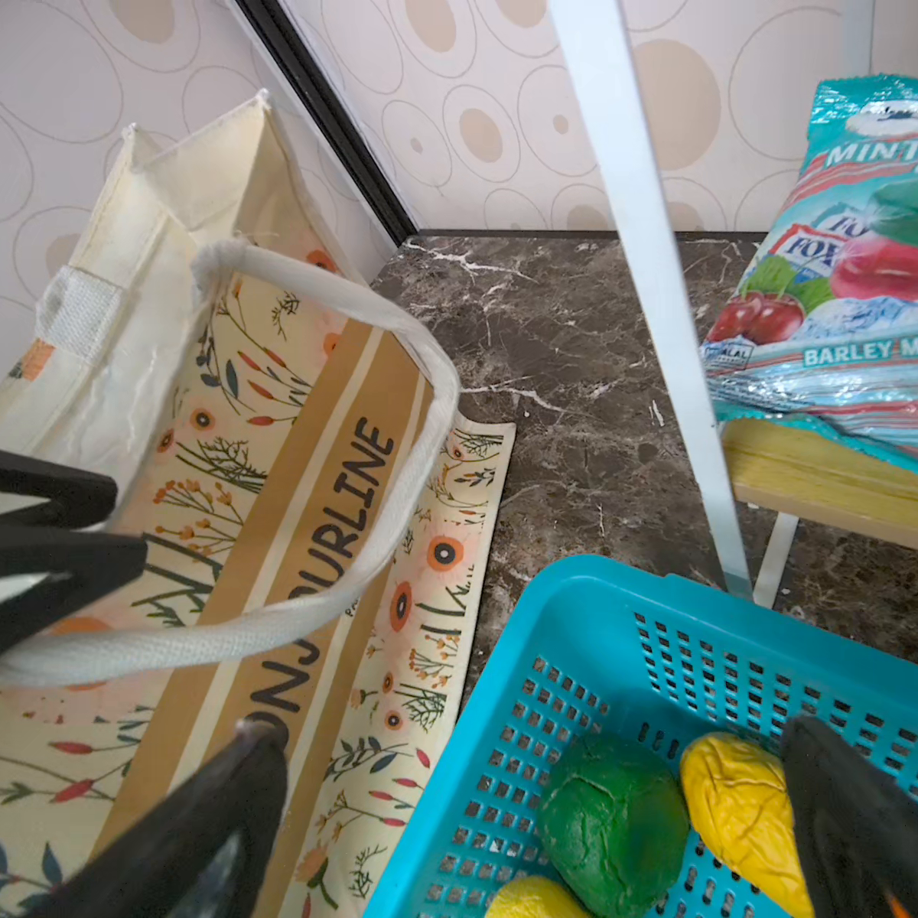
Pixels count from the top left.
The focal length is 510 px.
Suppose a tracker confused the two and placed the yellow fruit at (741, 814) at the white handle at (53, 658)'s location. In the image, is its error toward the left or right? Answer: left
With scissors working down from the picture's top, which of the yellow fruit at (741, 814) or the white handle at (53, 658) do they reach first? Answer: the white handle
Suppose the yellow fruit at (741, 814) is dragged straight away from the white handle at (53, 658). Which way does it move in the camera's view, left or right? Answer: right
